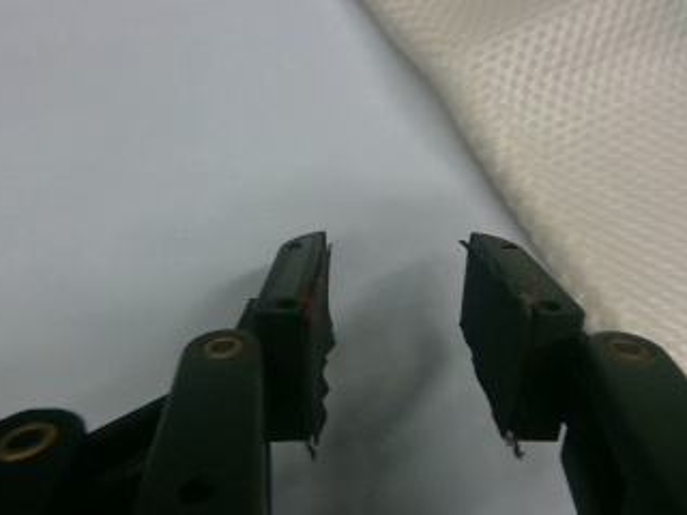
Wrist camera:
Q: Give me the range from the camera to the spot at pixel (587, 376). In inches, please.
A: around 2.6 in
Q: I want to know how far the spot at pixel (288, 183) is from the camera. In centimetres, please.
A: around 13.5 cm
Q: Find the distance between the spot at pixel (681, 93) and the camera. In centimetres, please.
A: around 14.4 cm
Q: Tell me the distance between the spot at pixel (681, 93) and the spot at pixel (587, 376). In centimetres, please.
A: around 12.7 cm
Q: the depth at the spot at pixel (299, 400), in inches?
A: around 2.9 in
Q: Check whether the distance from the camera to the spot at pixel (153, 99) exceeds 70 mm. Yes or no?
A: yes
